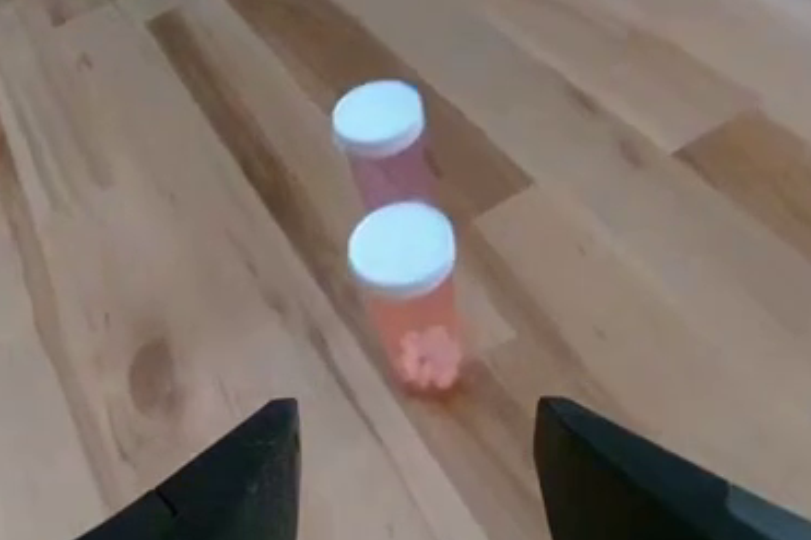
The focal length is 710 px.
you need to point at the pink bottle seen at [381, 147] - up or down in your camera picture? -> Up from the camera's view.
From fingertips to the red bottle seen at [407, 294], what's the distance, in cm? -> Around 6.7 cm to the red bottle seen at [407, 294].
Could you tell me how far to the left or right the pink bottle seen at [381, 147] is from the fingers, in cm? -> Looks like 0.5 cm to the left.
Estimate how far from the lens the pink bottle seen at [381, 147] is. (in cm) -> Around 20.2 cm.
